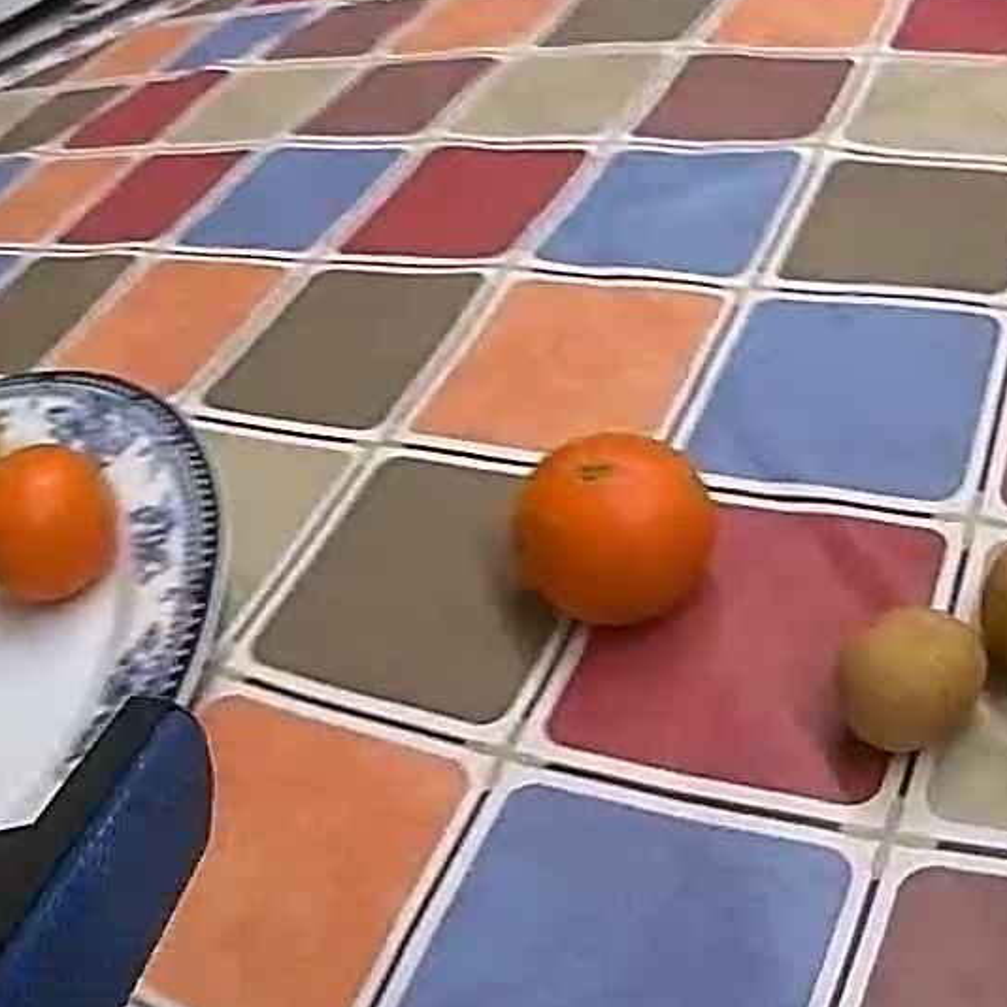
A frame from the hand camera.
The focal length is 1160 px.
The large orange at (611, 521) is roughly 4 centimeters across.
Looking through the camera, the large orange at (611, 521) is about 22 centimeters away.
